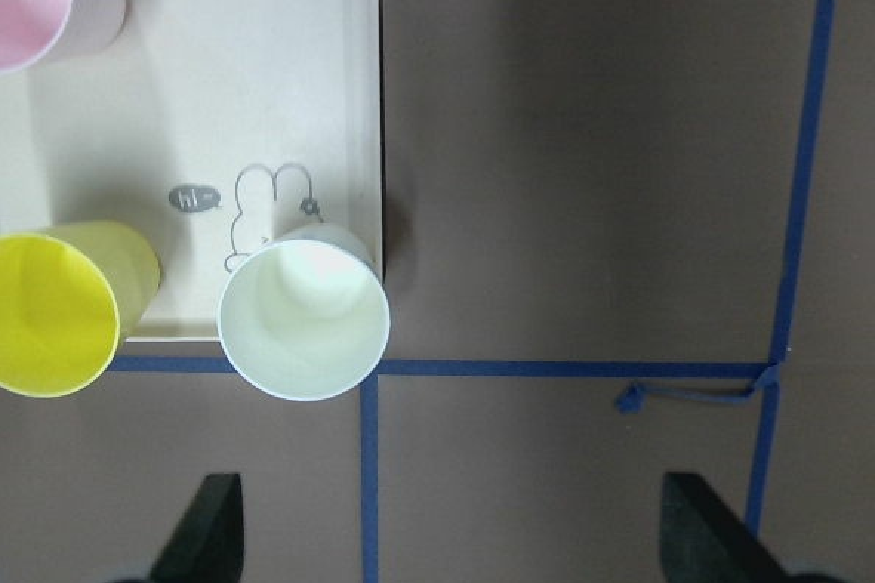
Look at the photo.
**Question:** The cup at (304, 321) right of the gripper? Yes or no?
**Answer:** No.

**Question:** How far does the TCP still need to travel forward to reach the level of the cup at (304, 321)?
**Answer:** 9 inches more.

